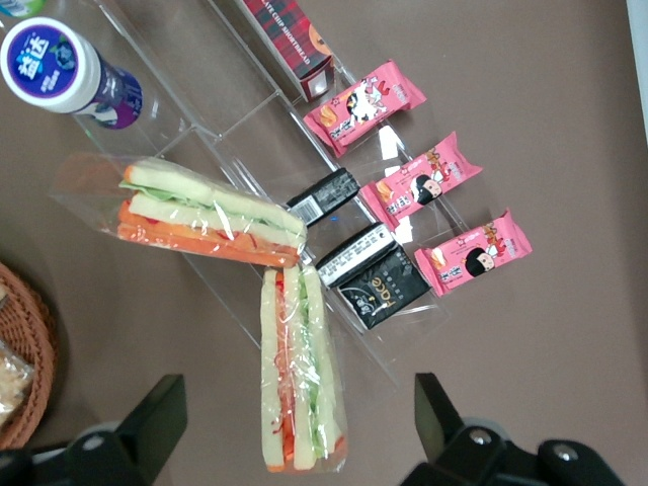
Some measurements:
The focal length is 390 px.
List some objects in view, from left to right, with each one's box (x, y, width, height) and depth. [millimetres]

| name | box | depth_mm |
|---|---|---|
| brown wicker basket | [0, 263, 58, 187] | 456 |
| blue white-capped bottle | [0, 17, 143, 112] | 244 |
| clear plastic organizer | [42, 0, 425, 384] | 470 |
| wrapped sandwich | [116, 158, 191, 109] | 244 |
| red plaid box | [238, 0, 96, 101] | 358 |
| wrapped sandwich | [260, 266, 86, 207] | 246 |
| black snack package | [287, 168, 72, 59] | 335 |
| pink snack packet | [304, 60, 122, 97] | 409 |
| black snack package | [316, 223, 82, 66] | 340 |
| black snack package | [339, 247, 91, 82] | 364 |
| pink snack packet | [360, 132, 122, 99] | 412 |
| pink snack packet | [414, 210, 119, 87] | 419 |

